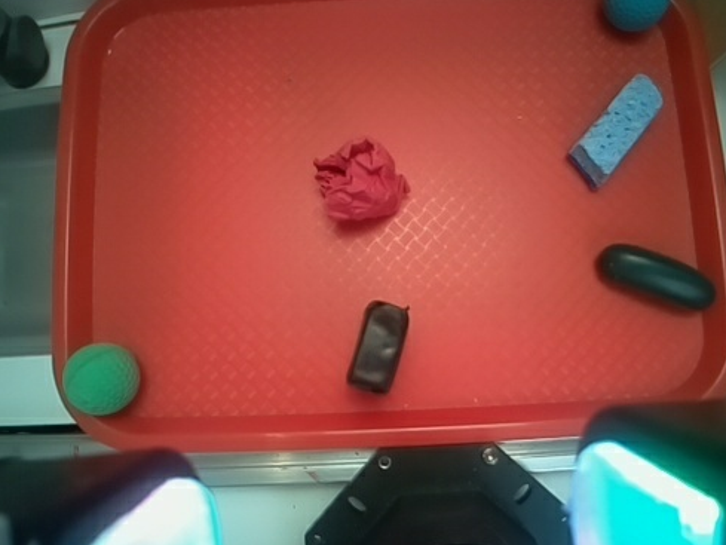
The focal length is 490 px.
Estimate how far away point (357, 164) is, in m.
0.255
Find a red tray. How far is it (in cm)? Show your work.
Location: (216, 119)
Edge pixels: (57, 212), (725, 194)
Size in the image = √((725 - 57)² + (212 - 194)²) = 668 px
Real size ≈ 40.6 cm
Distance = focal length × real size / size in the image = 490 × 40.6 / 668 = 29.8 cm
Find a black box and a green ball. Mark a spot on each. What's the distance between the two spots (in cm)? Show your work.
Black box: at (379, 348), depth ≈ 25.0 cm
Green ball: at (101, 379), depth ≈ 26.0 cm
Gap across the image ≈ 15.3 cm
Depth gap = 26.0 - 25.0 = 1.0 cm
Distance = √(gap across the image² + depth gap²) = √(15.3² + 1.0²) = 15.3 cm
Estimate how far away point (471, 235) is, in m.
0.300
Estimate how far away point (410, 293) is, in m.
0.296
